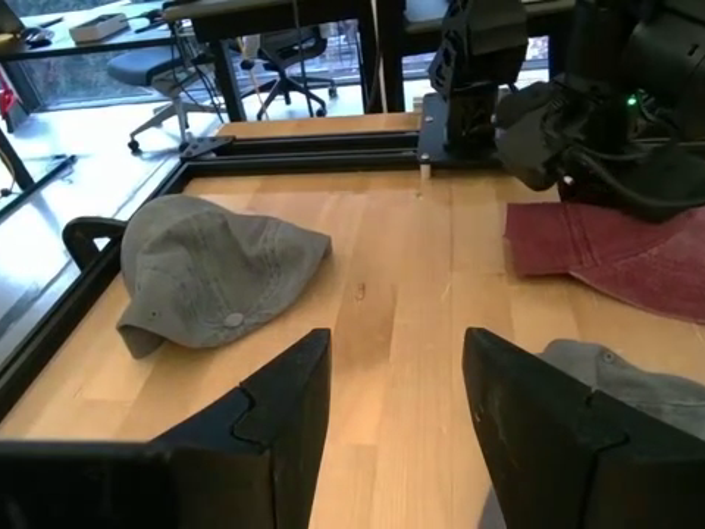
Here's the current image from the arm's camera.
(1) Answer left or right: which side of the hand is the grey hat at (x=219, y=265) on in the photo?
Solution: left
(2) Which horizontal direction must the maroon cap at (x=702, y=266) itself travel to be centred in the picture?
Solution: left
